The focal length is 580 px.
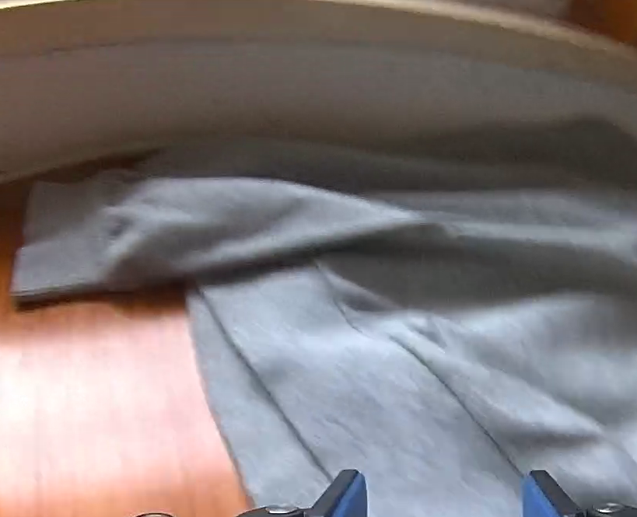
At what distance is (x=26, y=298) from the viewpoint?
239 mm

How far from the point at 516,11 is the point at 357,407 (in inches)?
14.38

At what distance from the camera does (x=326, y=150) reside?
0.328 metres

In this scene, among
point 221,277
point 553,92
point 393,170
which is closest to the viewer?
point 221,277

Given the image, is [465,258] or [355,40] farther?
[355,40]

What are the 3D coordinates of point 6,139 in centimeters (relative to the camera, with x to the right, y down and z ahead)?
(-20.7, -8.3, 33.8)

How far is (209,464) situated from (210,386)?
3.4 centimetres

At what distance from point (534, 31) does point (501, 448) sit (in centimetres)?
29.0

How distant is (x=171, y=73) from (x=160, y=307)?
0.177 m

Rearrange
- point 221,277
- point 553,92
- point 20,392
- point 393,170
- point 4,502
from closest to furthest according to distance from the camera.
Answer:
point 4,502 → point 20,392 → point 221,277 → point 393,170 → point 553,92

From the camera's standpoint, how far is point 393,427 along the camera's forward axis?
0.609 ft

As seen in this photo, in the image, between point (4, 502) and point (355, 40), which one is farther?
point (355, 40)

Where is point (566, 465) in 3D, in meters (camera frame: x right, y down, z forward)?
(0.077, 0.065, 0.163)

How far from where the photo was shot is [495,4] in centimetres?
43.7

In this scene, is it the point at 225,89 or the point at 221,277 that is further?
the point at 225,89

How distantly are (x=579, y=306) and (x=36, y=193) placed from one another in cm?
29.6

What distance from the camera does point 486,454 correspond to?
6.94 inches

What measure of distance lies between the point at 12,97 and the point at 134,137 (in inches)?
3.57

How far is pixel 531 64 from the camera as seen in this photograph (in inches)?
14.32

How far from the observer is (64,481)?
16.6 centimetres

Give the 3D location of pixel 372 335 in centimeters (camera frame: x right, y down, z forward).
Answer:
(2.0, 2.9, 21.8)

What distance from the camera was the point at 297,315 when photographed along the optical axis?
0.755ft

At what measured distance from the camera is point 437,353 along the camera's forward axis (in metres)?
0.208
